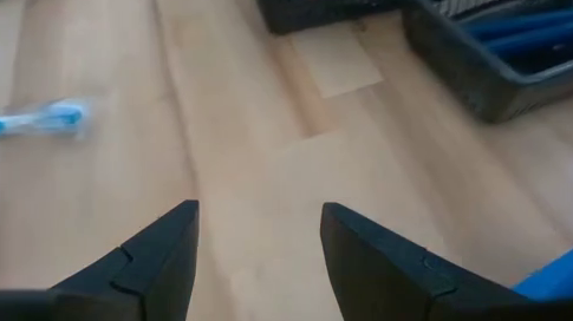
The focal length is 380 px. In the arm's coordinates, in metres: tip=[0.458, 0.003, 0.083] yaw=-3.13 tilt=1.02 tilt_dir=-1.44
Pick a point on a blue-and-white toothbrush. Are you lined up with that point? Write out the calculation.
Blue-and-white toothbrush: at (60, 117)
Where the gripper would land if it went straight down: (293, 304)
Offset right in the image ≈ -0.151 m
Offset up in the image ≈ 0.133 m
Image right, in the arm's axes = (cos(yaw), sin(yaw)) = (cos(-3.13), sin(-3.13)) = (-1.000, -0.012)
Image up, in the arm's axes = (-sin(yaw), cos(yaw)) = (0.012, -1.000)
Move = offset right * image right + offset up * image up = -0.151 * (-1.000, -0.012) + 0.133 * (0.012, -1.000) = (0.153, -0.131) m
Target = tip + move = (0.458, 0.003) + (0.153, -0.131) = (0.611, -0.128) m
Length of the move = sqrt(0.153^2 + (-0.131)^2) = 0.201 m
Lined up (within 0.02 m)? 0.201 >= 0.02, so no
